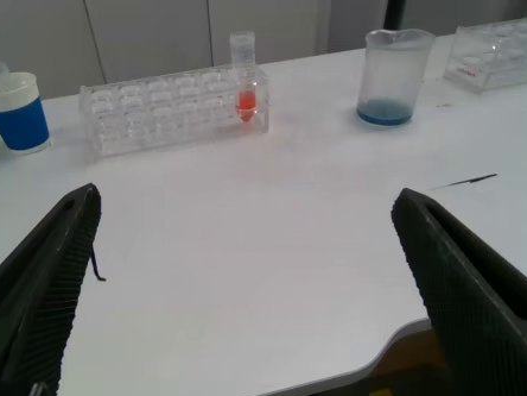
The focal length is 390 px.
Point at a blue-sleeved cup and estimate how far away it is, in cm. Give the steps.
Position in the image: (12, 106)
Opposite edges: (6, 90), (26, 153)
Size in the image = √((26 - 6)² + (153 - 90)²) = 66 px
True size ≈ 8.6 cm
Depth = focal length × true size / size in the image = 390 × 8.6 / 66 = 50.8 cm
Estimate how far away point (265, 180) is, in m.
0.441
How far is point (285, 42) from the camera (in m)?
1.219
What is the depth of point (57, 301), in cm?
8.7
